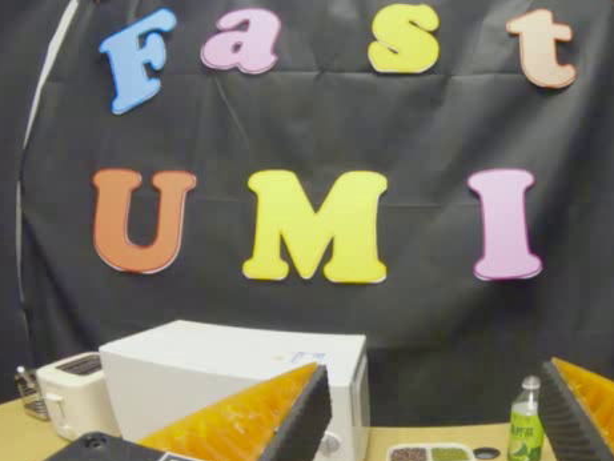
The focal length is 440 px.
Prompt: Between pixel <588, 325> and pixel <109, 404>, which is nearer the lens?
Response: Pixel <109, 404>

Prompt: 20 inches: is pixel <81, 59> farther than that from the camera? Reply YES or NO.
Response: YES

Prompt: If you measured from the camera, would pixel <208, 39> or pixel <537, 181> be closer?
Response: Pixel <537, 181>

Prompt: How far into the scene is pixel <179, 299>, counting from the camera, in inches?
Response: 40.6 inches

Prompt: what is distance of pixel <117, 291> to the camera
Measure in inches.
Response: 41.6 inches

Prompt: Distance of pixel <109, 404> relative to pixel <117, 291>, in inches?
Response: 18.1 inches

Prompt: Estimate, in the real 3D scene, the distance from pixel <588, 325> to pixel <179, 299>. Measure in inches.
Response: 39.9 inches

